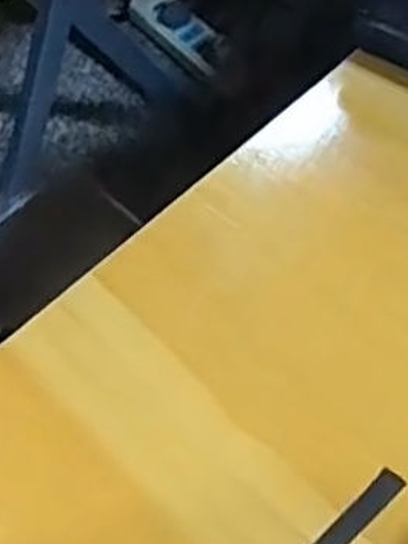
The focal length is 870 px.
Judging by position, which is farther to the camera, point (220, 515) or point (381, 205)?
point (381, 205)

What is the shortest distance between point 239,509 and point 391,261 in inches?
5.34

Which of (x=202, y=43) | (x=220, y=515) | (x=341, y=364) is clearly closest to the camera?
(x=220, y=515)

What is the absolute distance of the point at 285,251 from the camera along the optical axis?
1.361ft

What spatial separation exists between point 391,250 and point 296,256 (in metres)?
0.044

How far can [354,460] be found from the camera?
1.195 feet

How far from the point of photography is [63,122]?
1.128 m

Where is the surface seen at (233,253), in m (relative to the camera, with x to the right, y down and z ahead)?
(0.014, -0.009, 0.414)

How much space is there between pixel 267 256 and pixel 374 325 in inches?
2.32

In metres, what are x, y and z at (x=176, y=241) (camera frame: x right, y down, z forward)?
(-0.013, -0.015, 0.416)

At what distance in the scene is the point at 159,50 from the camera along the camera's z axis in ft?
4.060

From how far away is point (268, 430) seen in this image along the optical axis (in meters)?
0.372

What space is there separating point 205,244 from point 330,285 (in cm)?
6.1

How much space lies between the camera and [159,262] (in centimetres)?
41.1

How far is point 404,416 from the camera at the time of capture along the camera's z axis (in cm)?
37.3

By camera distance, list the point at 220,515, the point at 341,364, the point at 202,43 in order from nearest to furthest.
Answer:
the point at 220,515
the point at 341,364
the point at 202,43

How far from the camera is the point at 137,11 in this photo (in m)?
1.238

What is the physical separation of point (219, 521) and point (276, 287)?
4.41 inches

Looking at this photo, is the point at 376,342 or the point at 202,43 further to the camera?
the point at 202,43

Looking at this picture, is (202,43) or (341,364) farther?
(202,43)

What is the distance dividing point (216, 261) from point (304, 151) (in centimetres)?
7.2

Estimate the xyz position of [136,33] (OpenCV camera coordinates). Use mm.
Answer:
(-99, -346, 1253)

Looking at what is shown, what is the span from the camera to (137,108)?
1.152 m
